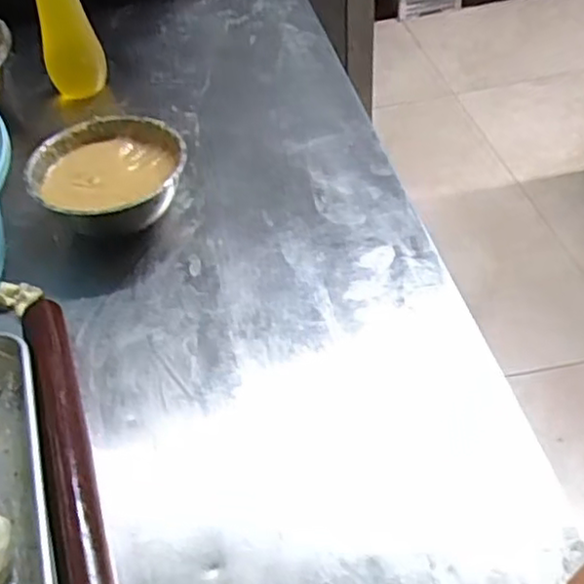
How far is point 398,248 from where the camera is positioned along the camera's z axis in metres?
0.720

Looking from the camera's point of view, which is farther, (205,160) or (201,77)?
(201,77)

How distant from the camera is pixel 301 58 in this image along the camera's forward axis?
1.016m

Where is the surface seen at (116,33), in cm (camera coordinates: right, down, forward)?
(-29.2, -42.7, 118.4)

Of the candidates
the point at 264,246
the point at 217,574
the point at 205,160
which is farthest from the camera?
the point at 205,160

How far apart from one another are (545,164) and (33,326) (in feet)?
6.300

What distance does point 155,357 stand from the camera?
643 millimetres

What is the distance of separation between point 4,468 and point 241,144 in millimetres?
492

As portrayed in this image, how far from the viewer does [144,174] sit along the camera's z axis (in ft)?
2.529

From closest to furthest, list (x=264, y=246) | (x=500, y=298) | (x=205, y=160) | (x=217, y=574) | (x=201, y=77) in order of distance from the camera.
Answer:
(x=217, y=574)
(x=264, y=246)
(x=205, y=160)
(x=201, y=77)
(x=500, y=298)

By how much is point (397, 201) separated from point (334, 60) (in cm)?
31.4

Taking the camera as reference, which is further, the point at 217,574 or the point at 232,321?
the point at 232,321

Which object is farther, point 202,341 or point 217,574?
point 202,341

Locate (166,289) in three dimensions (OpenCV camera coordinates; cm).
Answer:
(-12.7, -0.3, 70.7)

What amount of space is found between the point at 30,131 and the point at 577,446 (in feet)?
4.044

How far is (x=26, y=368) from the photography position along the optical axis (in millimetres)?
586

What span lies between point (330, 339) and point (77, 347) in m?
0.240

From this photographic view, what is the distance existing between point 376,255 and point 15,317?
371 millimetres

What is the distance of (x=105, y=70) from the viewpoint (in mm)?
1046

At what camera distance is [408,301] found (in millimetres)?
688

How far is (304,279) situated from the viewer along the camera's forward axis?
27.59 inches

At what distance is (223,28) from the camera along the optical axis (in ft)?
3.730

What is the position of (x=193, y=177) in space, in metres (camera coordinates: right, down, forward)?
(-0.117, -0.134, 0.839)
